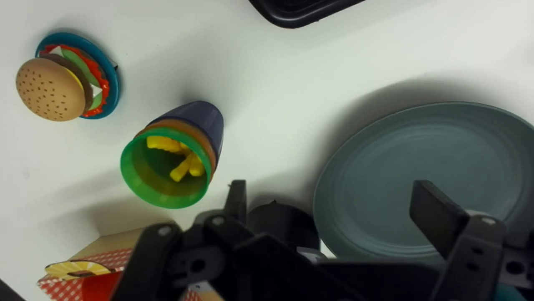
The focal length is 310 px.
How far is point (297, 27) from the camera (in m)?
0.276
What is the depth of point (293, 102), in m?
0.337
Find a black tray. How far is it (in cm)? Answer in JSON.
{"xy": [291, 19], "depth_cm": 27.0}
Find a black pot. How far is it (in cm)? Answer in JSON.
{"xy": [279, 222], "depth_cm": 35.8}
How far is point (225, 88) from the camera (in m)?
0.337
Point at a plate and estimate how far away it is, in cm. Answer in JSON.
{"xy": [417, 167], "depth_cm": 35.4}
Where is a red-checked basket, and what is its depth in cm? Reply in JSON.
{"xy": [63, 289], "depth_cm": 41.9}
